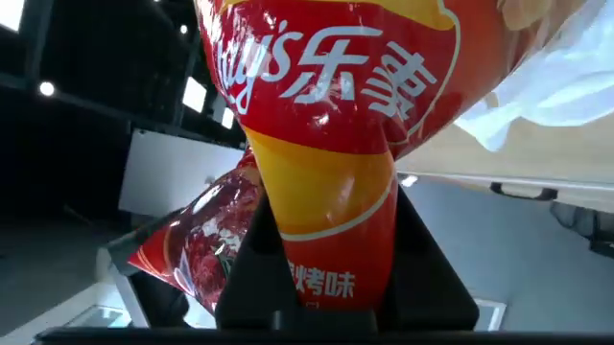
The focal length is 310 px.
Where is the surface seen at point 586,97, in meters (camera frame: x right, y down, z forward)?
(0.226, -0.061, 0.252)

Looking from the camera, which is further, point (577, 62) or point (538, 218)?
point (538, 218)

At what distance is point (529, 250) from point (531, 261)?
0.048 m

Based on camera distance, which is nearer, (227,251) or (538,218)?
(227,251)

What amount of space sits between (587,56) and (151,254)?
0.293m

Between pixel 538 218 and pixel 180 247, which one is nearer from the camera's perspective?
pixel 180 247

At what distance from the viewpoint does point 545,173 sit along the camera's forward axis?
0.316m

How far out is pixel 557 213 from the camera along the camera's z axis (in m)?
1.346

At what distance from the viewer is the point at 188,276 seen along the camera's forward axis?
4.39 inches

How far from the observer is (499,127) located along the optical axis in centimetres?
28.5

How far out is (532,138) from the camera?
1.120ft

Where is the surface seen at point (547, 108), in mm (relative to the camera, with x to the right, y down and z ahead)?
(204, -54, 265)

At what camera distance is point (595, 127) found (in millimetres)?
271

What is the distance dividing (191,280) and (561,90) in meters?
0.284

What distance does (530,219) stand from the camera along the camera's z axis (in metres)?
1.483

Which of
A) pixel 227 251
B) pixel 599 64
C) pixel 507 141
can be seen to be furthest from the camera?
pixel 507 141

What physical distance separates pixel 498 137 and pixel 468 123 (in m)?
0.033

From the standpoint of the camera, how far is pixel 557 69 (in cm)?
22.9

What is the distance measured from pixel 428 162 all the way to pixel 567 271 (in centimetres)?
115.8

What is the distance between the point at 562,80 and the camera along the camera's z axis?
0.230 meters

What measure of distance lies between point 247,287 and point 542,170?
358 mm

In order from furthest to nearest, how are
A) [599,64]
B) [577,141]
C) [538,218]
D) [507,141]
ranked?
[538,218] > [507,141] > [577,141] > [599,64]

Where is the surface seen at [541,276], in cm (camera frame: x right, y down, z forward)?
(104.8, 46.4, 139.3)
